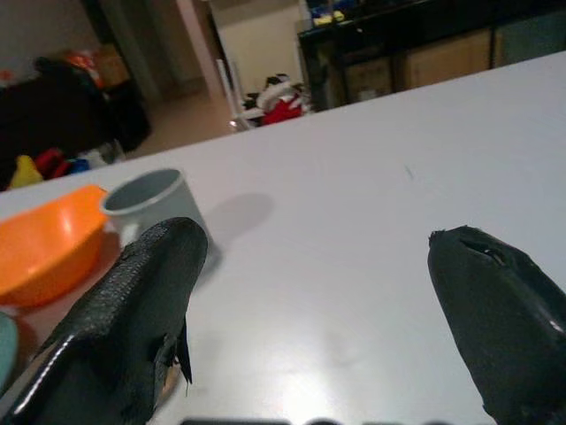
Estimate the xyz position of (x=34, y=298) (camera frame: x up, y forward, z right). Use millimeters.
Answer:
(-81, 334, -234)

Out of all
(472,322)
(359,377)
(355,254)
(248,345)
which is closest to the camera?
(472,322)

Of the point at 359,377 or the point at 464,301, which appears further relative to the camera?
the point at 359,377

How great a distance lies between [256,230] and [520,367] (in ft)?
1.03

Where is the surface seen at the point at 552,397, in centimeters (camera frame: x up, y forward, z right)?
(-3.1, 6.1, 4.5)

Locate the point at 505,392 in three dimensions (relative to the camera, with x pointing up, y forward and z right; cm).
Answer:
(-3.6, 7.1, 4.4)

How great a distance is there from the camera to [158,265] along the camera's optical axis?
0.07 metres

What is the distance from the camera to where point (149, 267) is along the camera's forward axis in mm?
69

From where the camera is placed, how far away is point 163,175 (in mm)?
349

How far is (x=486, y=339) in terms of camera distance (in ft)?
0.25

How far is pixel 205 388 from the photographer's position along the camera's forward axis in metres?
0.23

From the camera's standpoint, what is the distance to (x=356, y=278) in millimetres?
278

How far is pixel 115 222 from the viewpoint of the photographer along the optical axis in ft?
0.99

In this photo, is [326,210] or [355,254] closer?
[355,254]

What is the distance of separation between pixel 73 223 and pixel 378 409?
39.5cm

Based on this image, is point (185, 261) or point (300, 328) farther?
point (300, 328)

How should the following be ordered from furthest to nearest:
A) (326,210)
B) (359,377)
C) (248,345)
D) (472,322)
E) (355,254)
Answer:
(326,210), (355,254), (248,345), (359,377), (472,322)

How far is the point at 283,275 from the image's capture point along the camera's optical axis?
0.30m

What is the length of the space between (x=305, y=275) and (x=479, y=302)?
22.3cm

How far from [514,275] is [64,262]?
375 mm

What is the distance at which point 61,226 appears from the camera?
431 millimetres

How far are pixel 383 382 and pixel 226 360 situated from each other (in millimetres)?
105
